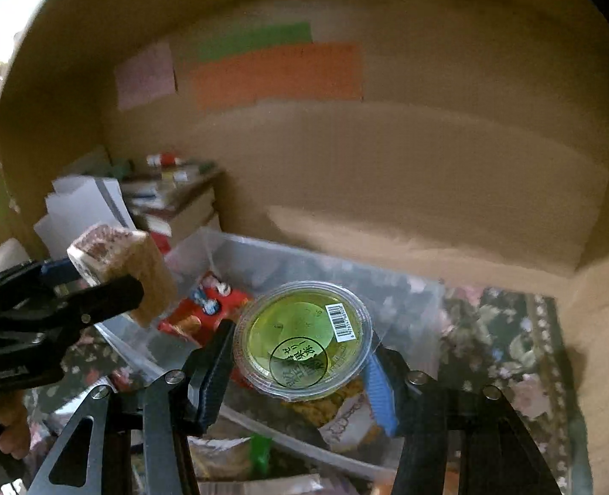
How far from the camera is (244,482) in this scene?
99mm

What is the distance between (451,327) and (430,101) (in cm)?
22.7

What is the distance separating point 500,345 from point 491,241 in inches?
4.59

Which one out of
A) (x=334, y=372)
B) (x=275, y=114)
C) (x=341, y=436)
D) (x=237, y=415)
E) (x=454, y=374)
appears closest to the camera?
(x=334, y=372)

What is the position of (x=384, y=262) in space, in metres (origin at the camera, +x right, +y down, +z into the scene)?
(0.101, 0.018, 0.321)

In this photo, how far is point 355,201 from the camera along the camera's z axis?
0.29 m

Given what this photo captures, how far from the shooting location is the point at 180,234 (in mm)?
300

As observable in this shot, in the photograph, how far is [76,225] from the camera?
0.893 feet

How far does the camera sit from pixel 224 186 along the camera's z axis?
34.3 cm

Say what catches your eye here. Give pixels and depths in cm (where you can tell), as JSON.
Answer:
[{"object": "floral cloth", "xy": [510, 356], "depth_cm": 19.6}, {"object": "red snack packet", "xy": [208, 309], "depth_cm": 23.8}, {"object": "round green jelly cup", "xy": [304, 337], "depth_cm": 9.8}, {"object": "wooden side wall", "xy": [608, 364]}]

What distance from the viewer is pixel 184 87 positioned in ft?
0.88

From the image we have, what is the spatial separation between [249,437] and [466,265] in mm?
291

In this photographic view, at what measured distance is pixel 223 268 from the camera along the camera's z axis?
0.30 meters

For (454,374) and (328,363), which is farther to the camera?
(454,374)

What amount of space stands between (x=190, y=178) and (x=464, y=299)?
0.35 m

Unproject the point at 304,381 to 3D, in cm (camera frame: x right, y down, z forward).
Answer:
(0.0, 4.9, 8.8)

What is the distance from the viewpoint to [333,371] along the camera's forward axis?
9.0cm

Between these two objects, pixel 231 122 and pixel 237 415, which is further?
pixel 231 122
